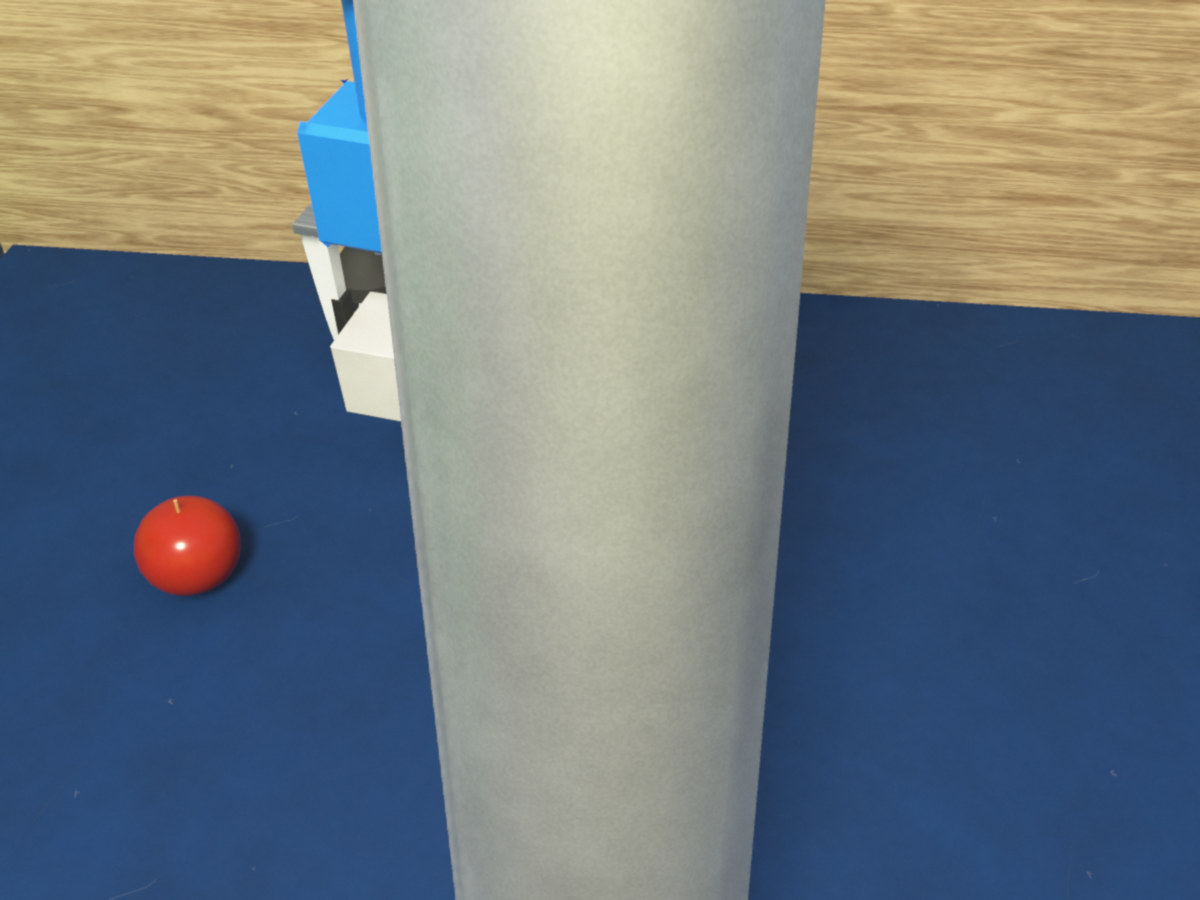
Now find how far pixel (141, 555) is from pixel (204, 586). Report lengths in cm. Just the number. 4.6
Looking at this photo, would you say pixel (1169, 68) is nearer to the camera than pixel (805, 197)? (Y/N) N
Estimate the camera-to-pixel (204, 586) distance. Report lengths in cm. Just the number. 79.7
